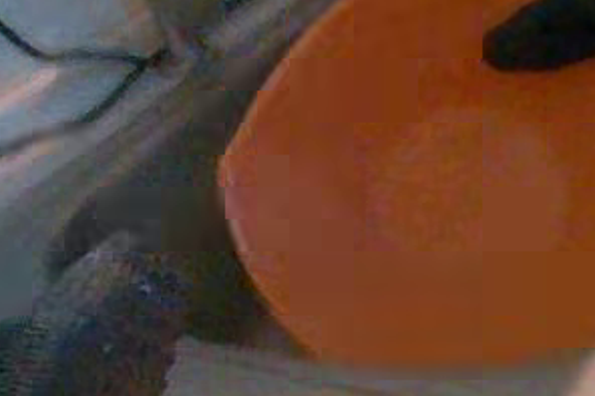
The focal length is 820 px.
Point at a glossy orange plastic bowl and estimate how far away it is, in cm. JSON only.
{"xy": [431, 208], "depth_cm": 39.7}
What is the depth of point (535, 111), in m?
0.369
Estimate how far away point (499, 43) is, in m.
0.357
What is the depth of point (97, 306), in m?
0.082
